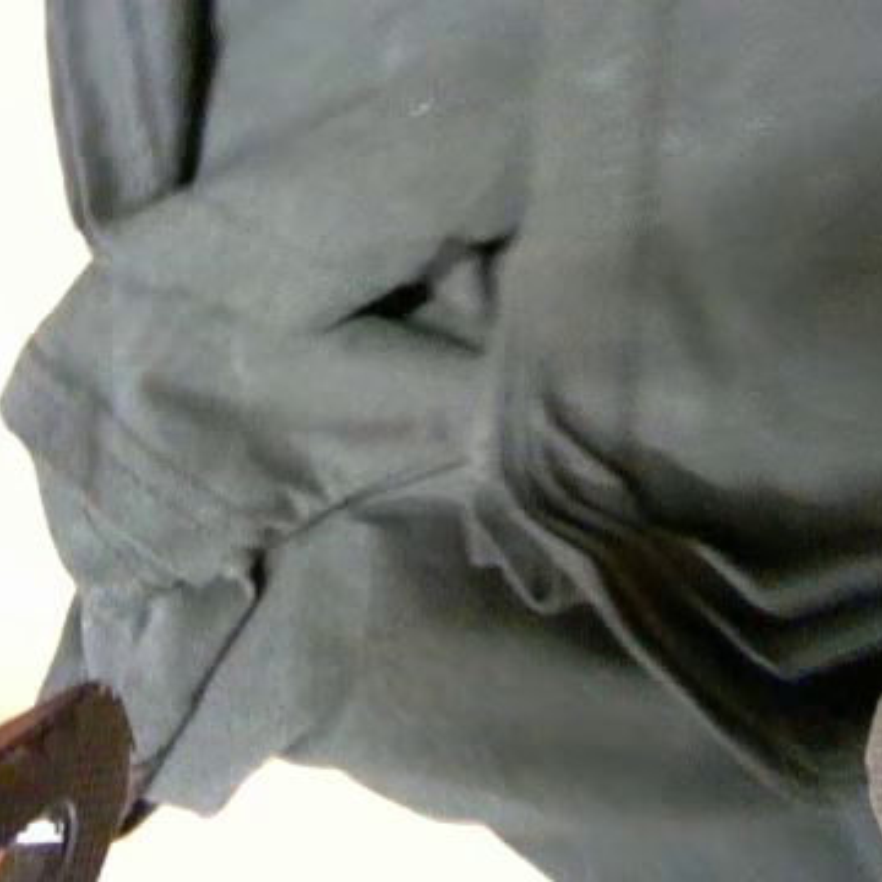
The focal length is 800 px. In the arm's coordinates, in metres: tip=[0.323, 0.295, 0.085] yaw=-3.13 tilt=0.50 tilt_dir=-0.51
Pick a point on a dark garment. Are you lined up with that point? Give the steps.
Dark garment: at (655, 358)
Going straight down, the gripper lands at: (670, 534)
Gap right in the image ≈ -0.003 m
Gap up in the image ≈ 0.038 m
Image right, in the arm's axes = (cos(yaw), sin(yaw)) = (cos(-3.13), sin(-3.13)) = (-1.000, -0.012)
Image up, in the arm's axes = (-sin(yaw), cos(yaw)) = (0.012, -1.000)
Move = gap right × image right + gap up × image up = -0.003 × (-1.000, -0.012) + 0.038 × (0.012, -1.000) = (0.003, -0.038) m
New position = tip + move = (0.323, 0.295) + (0.003, -0.038) = (0.326, 0.257) m
Distance to move = √(0.003² + (-0.038)²) = 0.038 m
Lined up (within 0.02 m)? 0.038 ≥ 0.02, so no
